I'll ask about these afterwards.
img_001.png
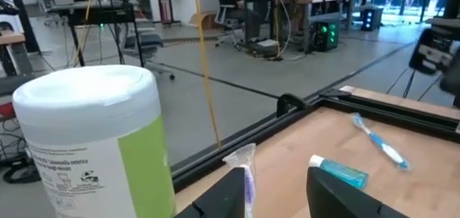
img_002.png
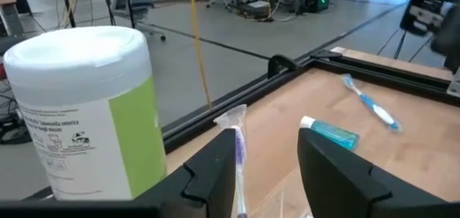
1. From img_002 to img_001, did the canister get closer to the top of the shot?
no
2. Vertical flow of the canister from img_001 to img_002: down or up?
up
